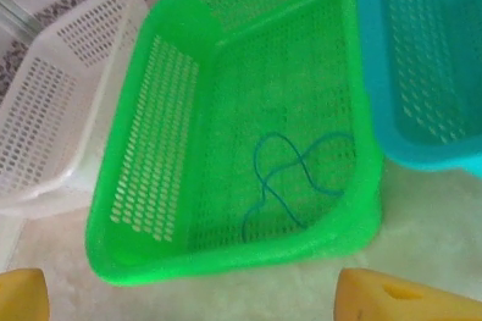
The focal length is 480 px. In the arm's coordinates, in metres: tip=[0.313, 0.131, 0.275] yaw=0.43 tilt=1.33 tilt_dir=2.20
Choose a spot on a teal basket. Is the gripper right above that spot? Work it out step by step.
Teal basket: at (470, 5)
Going straight down, the gripper lands: below the image
Error right in the image ≈ 0.107 m
Error up in the image ≈ 0.307 m
Image right, in the arm's axes = (cos(yaw), sin(yaw)) = (cos(0.43), sin(0.43)) = (0.909, 0.417)
Image up, in the arm's axes = (-sin(yaw), cos(yaw)) = (-0.417, 0.909)
Move = error right · image right + error up · image up = 0.107 · (0.909, 0.417) + 0.307 · (-0.417, 0.909) = (-0.031, 0.324) m
New position = tip + move = (0.313, 0.131) + (-0.031, 0.324) = (0.282, 0.455) m
Length of the move = √((-0.031)² + 0.324²) = 0.325 m
Lined up (within 0.02 m)? 0.325 ≥ 0.02, so no
